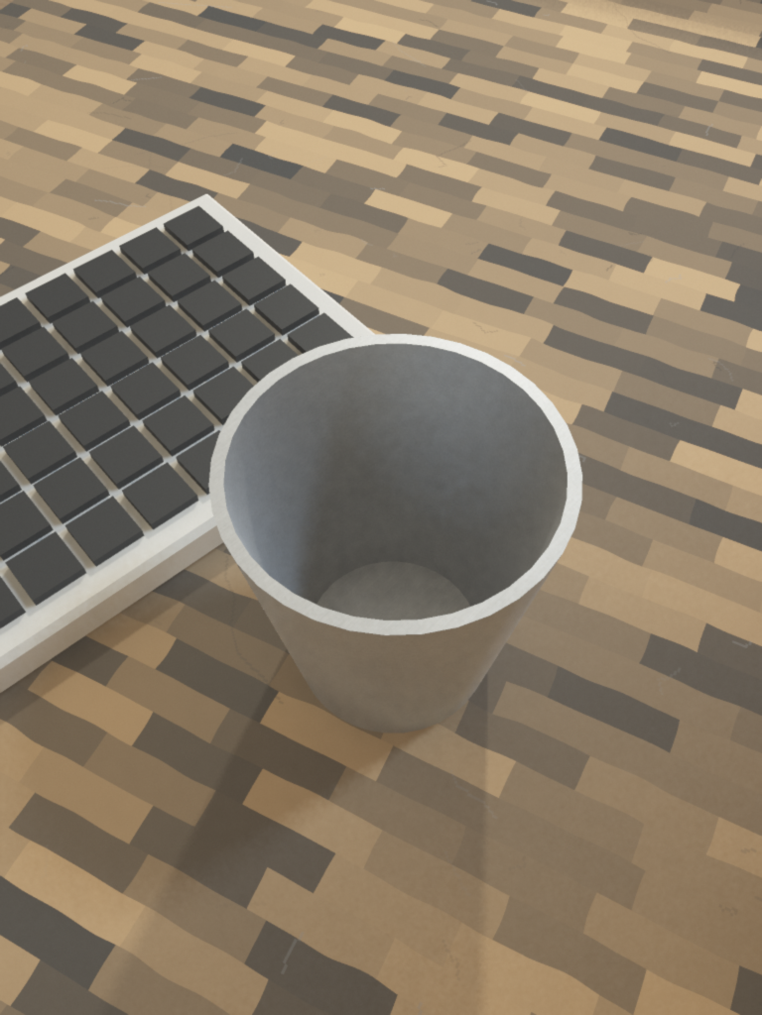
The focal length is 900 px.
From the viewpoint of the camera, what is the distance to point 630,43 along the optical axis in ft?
1.424

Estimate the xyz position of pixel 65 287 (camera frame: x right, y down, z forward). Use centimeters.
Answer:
(-11.0, -7.7, 31.5)

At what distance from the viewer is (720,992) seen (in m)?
0.207

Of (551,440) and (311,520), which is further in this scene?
(311,520)

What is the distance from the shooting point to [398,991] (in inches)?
8.15

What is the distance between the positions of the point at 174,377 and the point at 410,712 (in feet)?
0.462

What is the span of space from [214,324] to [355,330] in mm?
48

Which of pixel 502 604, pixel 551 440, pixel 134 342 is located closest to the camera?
pixel 502 604

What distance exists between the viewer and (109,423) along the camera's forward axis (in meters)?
0.280

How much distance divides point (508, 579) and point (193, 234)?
18.8 cm

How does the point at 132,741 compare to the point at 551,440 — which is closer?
the point at 551,440

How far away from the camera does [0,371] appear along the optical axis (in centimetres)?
29.3

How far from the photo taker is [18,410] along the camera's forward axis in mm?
284

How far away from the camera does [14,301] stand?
0.311 m

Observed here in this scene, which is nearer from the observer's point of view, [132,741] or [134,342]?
[132,741]

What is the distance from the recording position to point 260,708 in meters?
0.246

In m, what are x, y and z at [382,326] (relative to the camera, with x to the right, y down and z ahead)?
(0.001, -0.066, 0.327)

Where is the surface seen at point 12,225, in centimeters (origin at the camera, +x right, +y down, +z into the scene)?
(-14.8, -11.3, 36.0)

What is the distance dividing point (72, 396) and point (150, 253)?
70 millimetres

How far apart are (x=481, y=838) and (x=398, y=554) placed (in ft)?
0.268

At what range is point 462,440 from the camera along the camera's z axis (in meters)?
0.224

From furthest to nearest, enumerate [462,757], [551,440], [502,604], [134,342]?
[134,342], [462,757], [551,440], [502,604]

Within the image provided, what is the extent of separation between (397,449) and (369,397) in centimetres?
1.9
